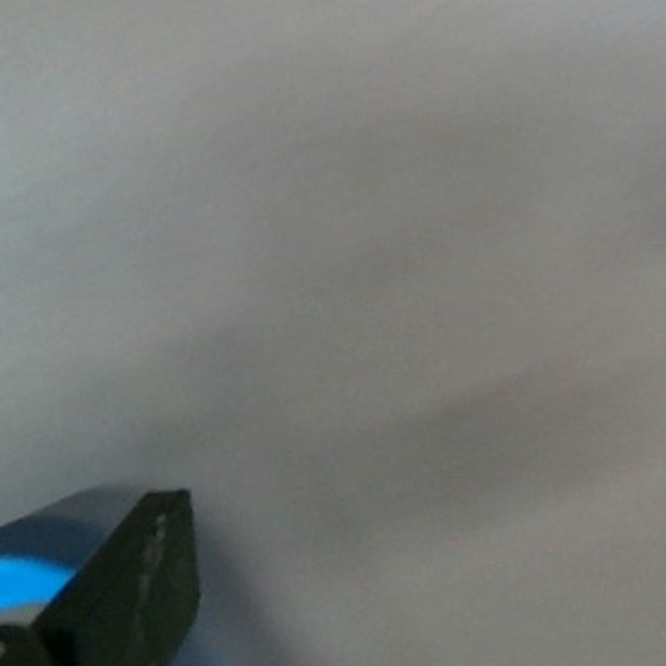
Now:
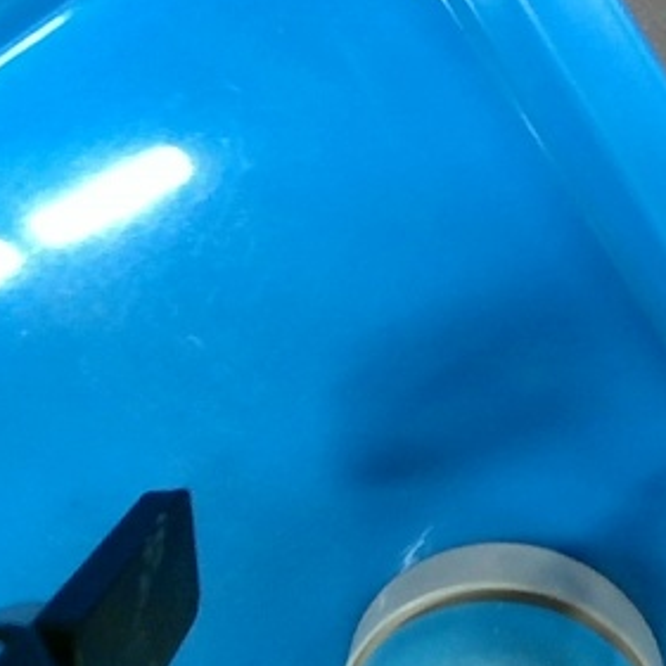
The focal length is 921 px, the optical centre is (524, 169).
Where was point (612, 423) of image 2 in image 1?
out of view
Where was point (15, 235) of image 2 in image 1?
out of view
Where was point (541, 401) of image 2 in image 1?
out of view
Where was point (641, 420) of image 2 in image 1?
out of view
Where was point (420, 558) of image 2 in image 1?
out of view
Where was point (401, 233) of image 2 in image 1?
out of view
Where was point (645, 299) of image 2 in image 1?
out of view
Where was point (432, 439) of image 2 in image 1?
out of view
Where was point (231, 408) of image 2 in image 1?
out of view
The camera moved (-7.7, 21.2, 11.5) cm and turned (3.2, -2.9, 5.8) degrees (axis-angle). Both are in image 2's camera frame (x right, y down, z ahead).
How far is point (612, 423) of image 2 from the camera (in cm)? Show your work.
Same point in image 1: out of view, so can't triangulate
Depth by eye ≈ 17.4 cm
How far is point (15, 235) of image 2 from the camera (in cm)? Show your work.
Same point in image 1: out of view, so can't triangulate
Depth by eye ≈ 17.5 cm
